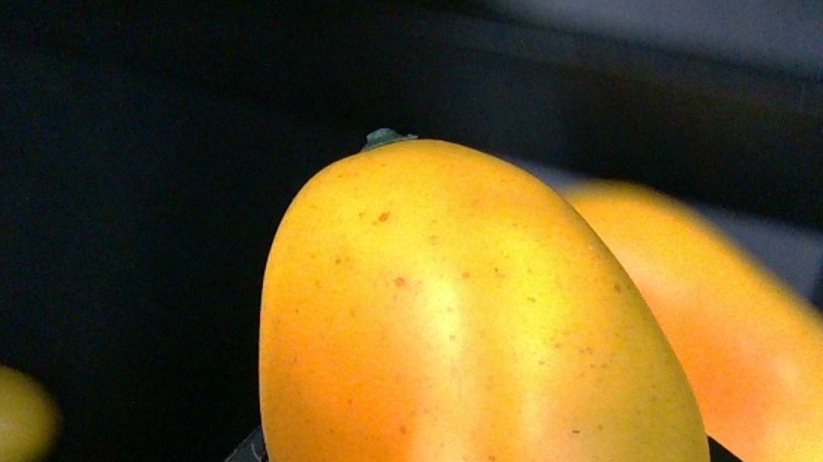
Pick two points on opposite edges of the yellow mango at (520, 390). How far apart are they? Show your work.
Actual span ~ 5.7 cm
Opposite edges: (259, 390), (690, 390)
Apparent span = 690 - 259 = 431 px
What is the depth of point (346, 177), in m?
0.077
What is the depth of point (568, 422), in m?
0.065
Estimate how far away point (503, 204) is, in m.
0.074
